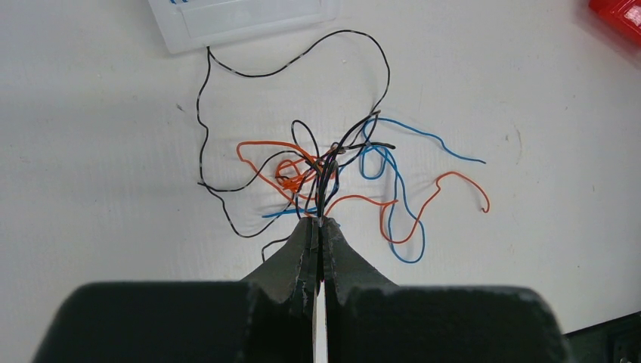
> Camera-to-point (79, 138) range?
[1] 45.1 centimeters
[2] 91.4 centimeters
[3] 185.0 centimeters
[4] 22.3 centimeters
[4] 22.3 centimeters
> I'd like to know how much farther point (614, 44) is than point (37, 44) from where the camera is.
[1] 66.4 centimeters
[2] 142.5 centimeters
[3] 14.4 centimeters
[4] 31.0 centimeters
[3] 14.4 centimeters
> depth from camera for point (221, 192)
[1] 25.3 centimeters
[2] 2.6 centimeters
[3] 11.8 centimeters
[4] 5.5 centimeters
[1] 25.3 centimeters
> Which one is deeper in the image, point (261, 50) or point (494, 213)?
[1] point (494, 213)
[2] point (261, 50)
[1] point (494, 213)
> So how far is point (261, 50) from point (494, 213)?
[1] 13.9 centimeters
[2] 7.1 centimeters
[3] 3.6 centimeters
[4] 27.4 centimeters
[4] 27.4 centimeters
